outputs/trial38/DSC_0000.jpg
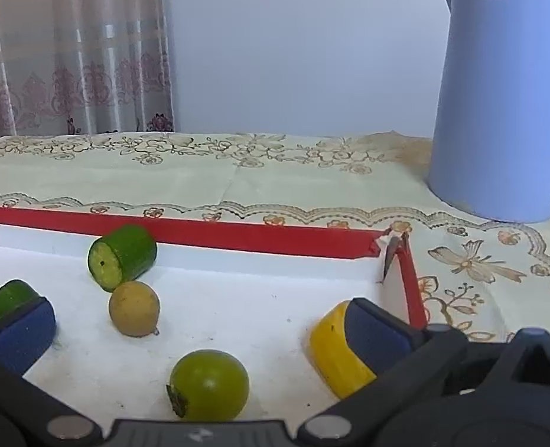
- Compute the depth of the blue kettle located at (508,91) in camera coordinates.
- 33.6 centimetres.
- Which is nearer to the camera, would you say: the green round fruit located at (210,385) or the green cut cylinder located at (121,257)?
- The green round fruit.
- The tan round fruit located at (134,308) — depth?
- 21.7 centimetres.
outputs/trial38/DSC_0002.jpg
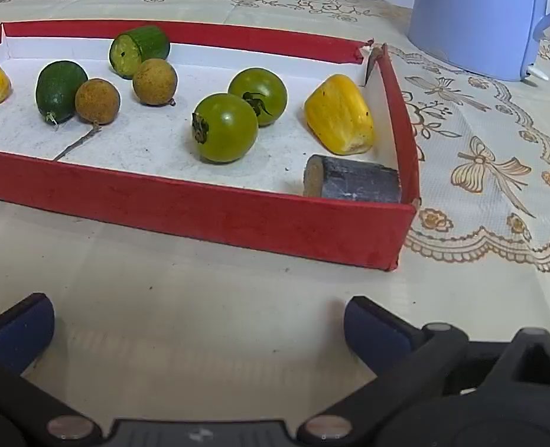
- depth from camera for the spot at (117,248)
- 17.4 centimetres.
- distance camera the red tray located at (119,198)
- 16.9 centimetres.
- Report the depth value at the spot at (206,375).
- 13.8 centimetres.
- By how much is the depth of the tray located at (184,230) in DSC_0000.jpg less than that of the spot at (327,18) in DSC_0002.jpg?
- 18.8 centimetres.
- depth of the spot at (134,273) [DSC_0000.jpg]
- 26.4 centimetres.
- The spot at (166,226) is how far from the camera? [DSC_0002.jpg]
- 17.8 centimetres.
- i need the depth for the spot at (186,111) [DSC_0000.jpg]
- 132.7 centimetres.
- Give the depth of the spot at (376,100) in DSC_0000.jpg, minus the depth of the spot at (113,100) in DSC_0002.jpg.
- 87.2 centimetres.
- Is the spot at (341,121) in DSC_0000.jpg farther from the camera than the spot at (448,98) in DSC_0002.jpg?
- Yes.
